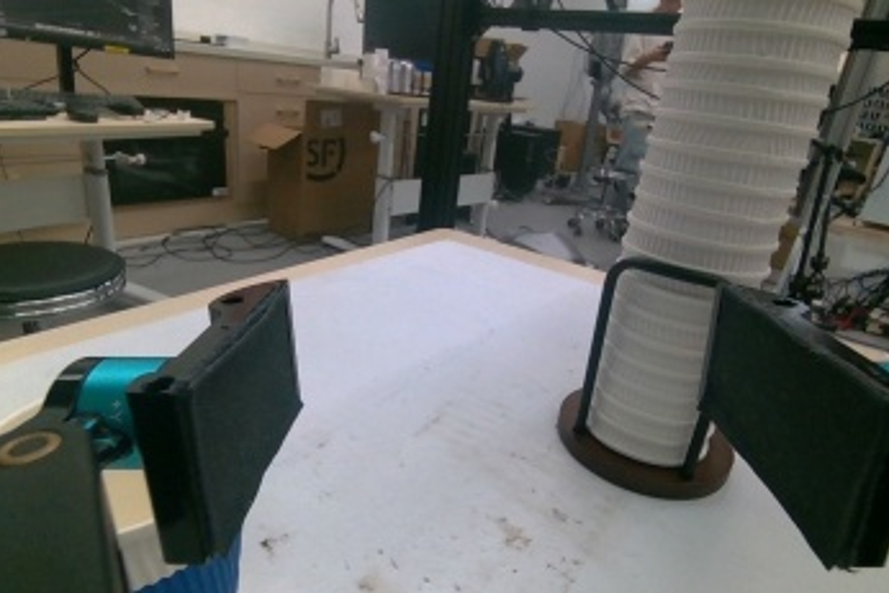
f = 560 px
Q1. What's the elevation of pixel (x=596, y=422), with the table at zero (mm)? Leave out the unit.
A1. 23

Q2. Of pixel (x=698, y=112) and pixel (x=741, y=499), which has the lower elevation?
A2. pixel (x=741, y=499)

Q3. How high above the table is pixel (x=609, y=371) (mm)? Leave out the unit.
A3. 58

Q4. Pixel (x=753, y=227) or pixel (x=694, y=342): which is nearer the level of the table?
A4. pixel (x=694, y=342)

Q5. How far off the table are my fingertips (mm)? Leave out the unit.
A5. 154

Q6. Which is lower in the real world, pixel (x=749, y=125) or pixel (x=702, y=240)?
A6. pixel (x=702, y=240)

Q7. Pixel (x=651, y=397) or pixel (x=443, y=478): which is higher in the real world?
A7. pixel (x=651, y=397)

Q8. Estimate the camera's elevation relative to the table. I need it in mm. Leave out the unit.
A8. 202

